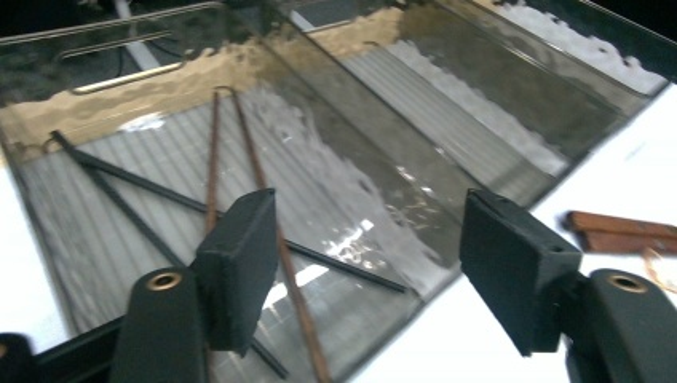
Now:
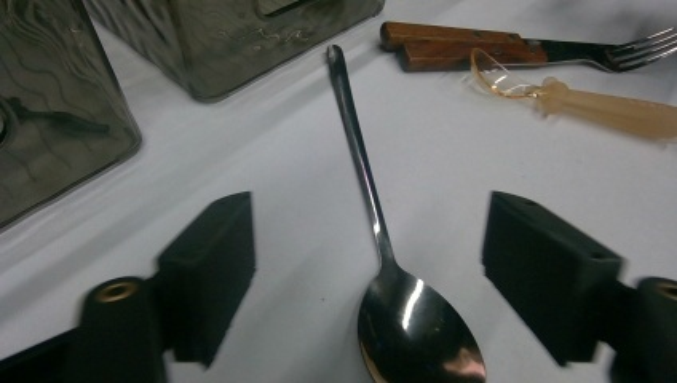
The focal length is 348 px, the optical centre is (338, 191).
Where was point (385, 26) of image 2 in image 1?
[571, 214]
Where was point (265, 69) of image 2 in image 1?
hidden
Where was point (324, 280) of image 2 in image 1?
out of view
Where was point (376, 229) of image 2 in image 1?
out of view
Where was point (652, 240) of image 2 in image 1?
out of view
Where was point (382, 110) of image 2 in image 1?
hidden
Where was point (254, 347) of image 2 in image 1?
out of view
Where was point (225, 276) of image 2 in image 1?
on the gripper
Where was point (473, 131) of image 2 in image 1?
hidden
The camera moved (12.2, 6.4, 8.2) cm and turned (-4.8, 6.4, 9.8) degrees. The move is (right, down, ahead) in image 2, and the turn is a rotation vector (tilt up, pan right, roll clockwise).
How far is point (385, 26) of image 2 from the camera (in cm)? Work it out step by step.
In image 1: (571, 214)
Lens distortion: small
Corrected for the turn = (571, 214) rotated by (4.8, -6.4, -9.8) degrees = (517, 150)
Disparity in x = 517 - 385 = 132 px
Pixels from centre = 517 - 338 = 179 px
Depth = (focal length * move right - pixels from centre * move ahead) / disparity = (348 * 12.2 - 179 * 8.2) / 132 = (4245.6 - 1467.8) / 132 = 2777.8 / 132 = 21.0 cm
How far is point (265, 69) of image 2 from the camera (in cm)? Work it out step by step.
In image 1: hidden, so can't triangulate
Depth by eye ≈ 18.2 cm
